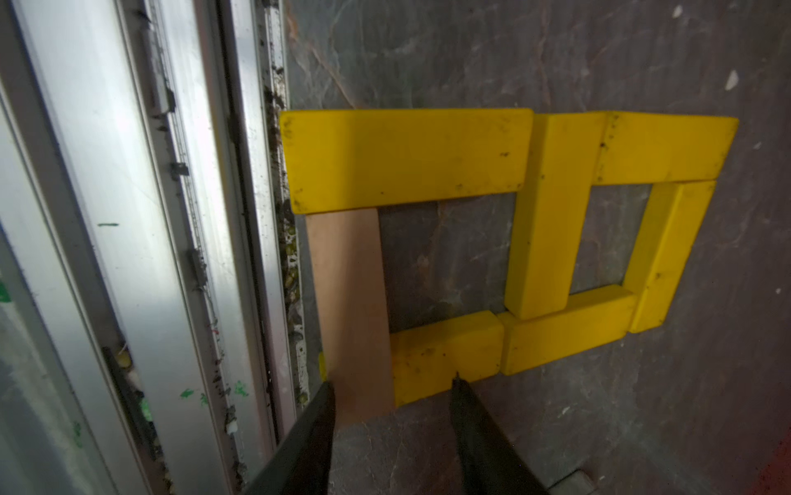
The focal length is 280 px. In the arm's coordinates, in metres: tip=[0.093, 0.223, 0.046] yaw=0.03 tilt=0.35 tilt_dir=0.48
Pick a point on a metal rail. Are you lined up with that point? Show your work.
Metal rail: at (128, 214)
Spot straight below the gripper: (377, 357)
Error right in the image ≈ -0.077 m
Error up in the image ≈ 0.057 m
Image right, in the arm's axes = (cos(yaw), sin(yaw)) = (cos(0.03), sin(0.03)) = (1.000, 0.030)
Image up, in the arm's axes = (-sin(yaw), cos(yaw)) = (-0.030, 1.000)
Move = error right * image right + error up * image up = -0.077 * (1.000, 0.030) + 0.057 * (-0.030, 1.000) = (-0.079, 0.055) m
Target = tip + move = (0.093, 0.223) + (-0.079, 0.055) = (0.014, 0.278) m
Distance to move = sqrt((-0.079)^2 + 0.055^2) = 0.096 m
Lined up (within 0.02 m)? 0.096 >= 0.02, so no
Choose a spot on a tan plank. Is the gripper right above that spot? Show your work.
Tan plank: at (350, 300)
Spot straight below the gripper: (377, 357)
Error right in the image ≈ -0.009 m
Error up in the image ≈ 0.025 m
Image right, in the arm's axes = (cos(yaw), sin(yaw)) = (cos(0.03), sin(0.03)) = (1.000, 0.030)
Image up, in the arm's axes = (-sin(yaw), cos(yaw)) = (-0.030, 1.000)
Move = error right * image right + error up * image up = -0.009 * (1.000, 0.030) + 0.025 * (-0.030, 1.000) = (-0.010, 0.025) m
Target = tip + move = (0.093, 0.223) + (-0.010, 0.025) = (0.083, 0.248) m
Distance to move = sqrt((-0.010)^2 + 0.025^2) = 0.027 m
Lined up (within 0.02 m)? 0.027 >= 0.02, so no
